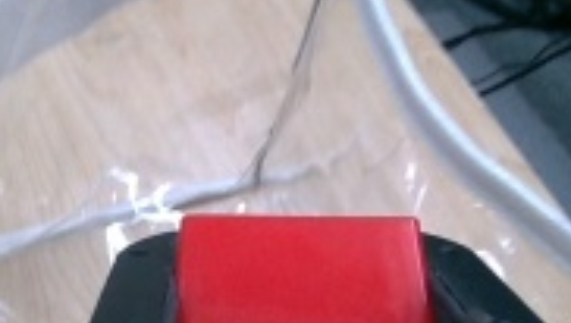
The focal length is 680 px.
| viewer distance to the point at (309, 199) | 16 in |
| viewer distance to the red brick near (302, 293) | 3 in |
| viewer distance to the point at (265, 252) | 4 in |
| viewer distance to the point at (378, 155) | 17 in |
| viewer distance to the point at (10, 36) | 8 in |
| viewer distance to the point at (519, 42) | 64 in |
